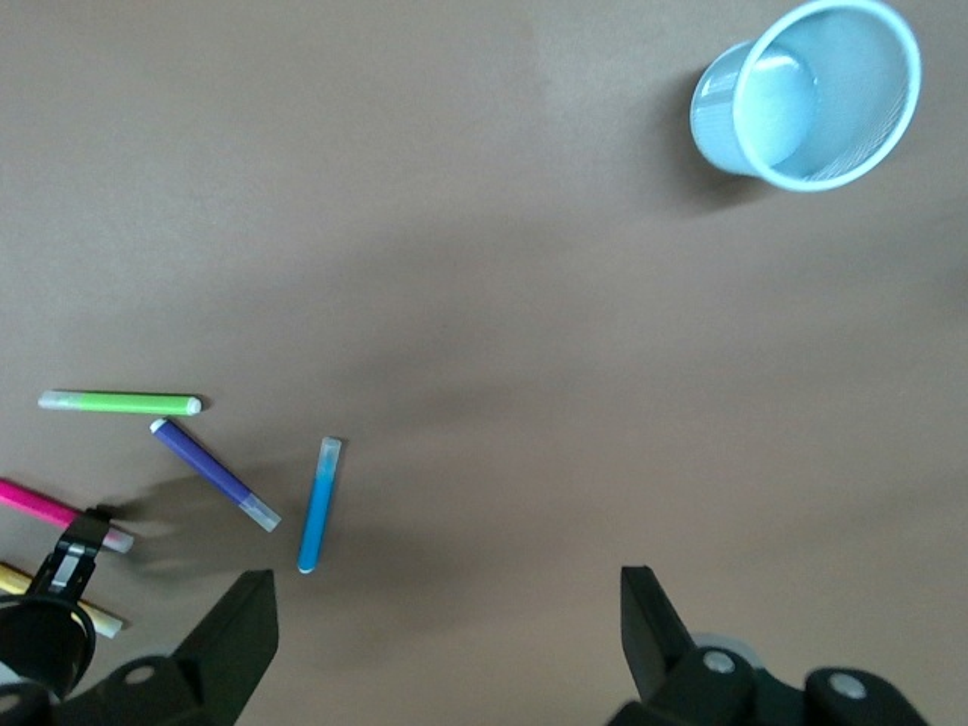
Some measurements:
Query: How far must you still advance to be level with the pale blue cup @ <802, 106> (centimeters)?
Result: Roughly 23 centimeters.
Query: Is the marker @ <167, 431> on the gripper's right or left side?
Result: Left!
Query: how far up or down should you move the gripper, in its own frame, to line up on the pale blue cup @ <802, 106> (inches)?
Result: Shift 8 inches up.
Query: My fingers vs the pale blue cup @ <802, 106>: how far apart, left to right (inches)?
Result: I'd say 8 inches right.
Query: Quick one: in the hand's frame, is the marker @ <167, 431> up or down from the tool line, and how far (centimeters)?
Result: The gripper should go 3 centimeters down.
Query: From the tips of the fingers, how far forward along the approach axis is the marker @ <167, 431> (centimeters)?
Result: Around 31 centimeters forward.
